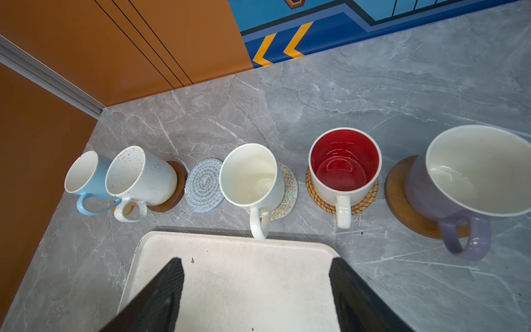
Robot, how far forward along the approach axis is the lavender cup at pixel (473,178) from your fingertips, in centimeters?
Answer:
13.1 cm
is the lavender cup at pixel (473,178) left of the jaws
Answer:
no
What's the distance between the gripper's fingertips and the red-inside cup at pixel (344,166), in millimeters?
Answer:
254 mm
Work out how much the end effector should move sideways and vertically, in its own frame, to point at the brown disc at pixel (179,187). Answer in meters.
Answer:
left: 0.166 m, down: 0.141 m
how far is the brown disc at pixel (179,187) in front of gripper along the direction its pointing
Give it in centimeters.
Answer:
27.2 cm
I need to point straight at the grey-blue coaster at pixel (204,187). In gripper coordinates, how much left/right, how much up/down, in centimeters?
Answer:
left: 10.9 cm, down: 13.1 cm
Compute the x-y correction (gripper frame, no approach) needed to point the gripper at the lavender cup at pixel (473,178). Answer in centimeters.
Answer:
right: 26.6 cm, down: 3.3 cm
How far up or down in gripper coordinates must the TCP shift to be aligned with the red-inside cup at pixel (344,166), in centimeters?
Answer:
down: 5.7 cm
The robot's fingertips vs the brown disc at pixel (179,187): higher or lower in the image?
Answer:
lower
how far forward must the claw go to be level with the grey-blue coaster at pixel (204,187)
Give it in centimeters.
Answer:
26.0 cm
